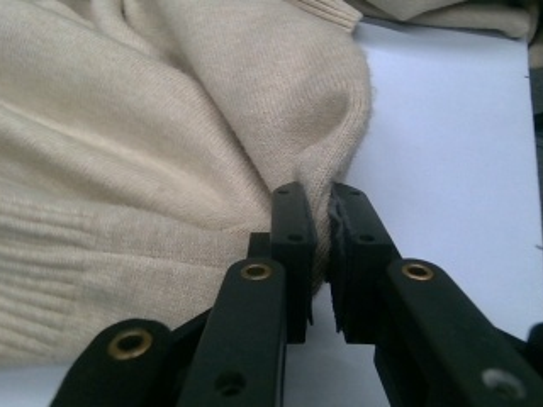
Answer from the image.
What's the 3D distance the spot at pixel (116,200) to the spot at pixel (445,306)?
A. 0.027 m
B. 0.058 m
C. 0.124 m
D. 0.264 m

C. 0.124 m

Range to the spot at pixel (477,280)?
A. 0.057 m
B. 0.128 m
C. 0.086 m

B. 0.128 m

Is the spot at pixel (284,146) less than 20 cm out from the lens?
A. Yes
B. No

A. Yes

